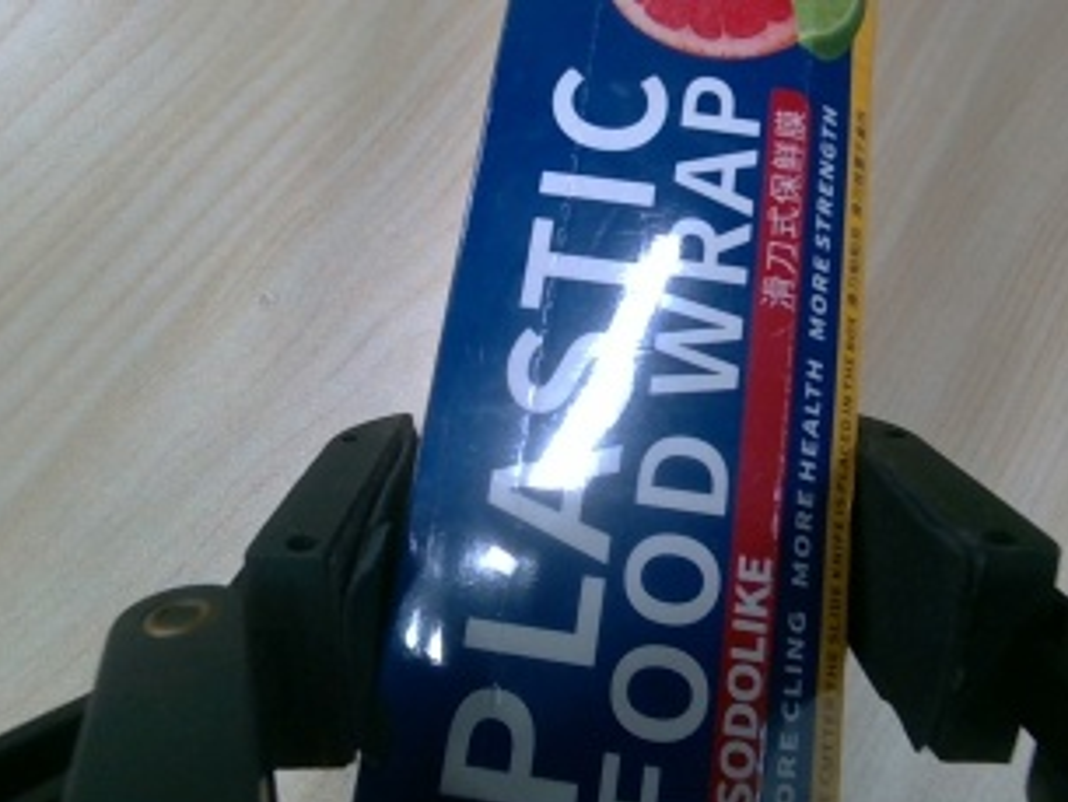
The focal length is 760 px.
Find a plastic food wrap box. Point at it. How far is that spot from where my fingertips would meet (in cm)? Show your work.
Where the fingertips would meet: pixel (607, 471), depth ≈ 11.4 cm
Plastic food wrap box: pixel (642, 404), depth ≈ 8.2 cm
Ahead = object depth − fingertip depth = 8.2 − 11.4 = -3.2 cm
Right of the fingertips ≈ 0.1 cm
Down from the fingertips ≈ -0.9 cm
Total distance = √(ahead² + right² + down²) = √((-3.2)² + 0.1² + (-0.9)²) = 3.3 cm
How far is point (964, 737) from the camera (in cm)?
7.2
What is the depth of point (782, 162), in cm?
8.8
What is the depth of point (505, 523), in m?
0.08
